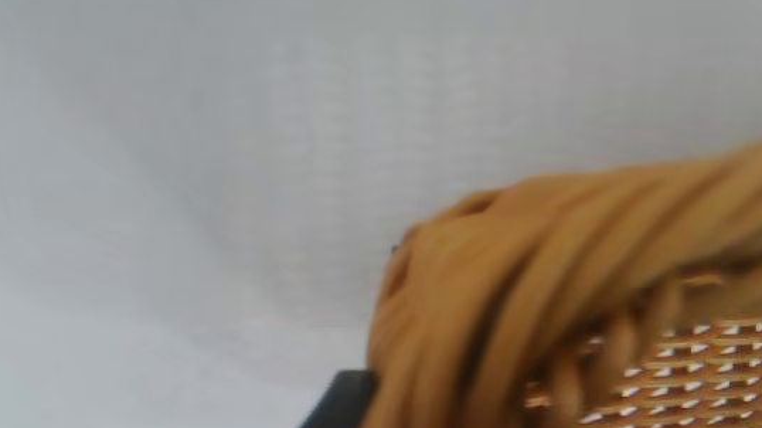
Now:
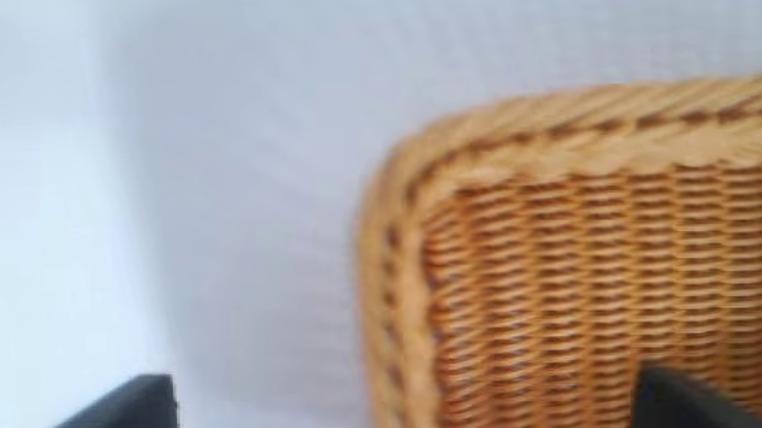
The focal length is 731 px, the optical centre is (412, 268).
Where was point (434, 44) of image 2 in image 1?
[506, 6]
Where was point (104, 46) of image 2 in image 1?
out of view
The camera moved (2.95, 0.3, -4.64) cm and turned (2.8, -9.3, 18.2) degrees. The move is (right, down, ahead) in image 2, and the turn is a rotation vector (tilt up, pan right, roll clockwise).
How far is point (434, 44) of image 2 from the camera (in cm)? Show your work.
Match in image 1: (506, 6)
Lens distortion: small
With the camera's turn undone = (506, 6) rotated by (-2.8, 9.3, -18.2) degrees = (542, 4)
Disparity in x = 542 - 434 = 108 px
Pixels from centre = 542 - 412 = 130 px
Depth = (focal length * move right - pixels from centre * move ahead) / disparity = (731 * 2.95 - 130 * (-4.64)) / 108 = (2156.45 - (-603.2)) / 108 = 2759.65 / 108 = 25.6 cm
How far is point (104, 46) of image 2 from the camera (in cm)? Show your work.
Match in image 1: out of view, so can't triangulate
Estimated depth: about 22.6 cm
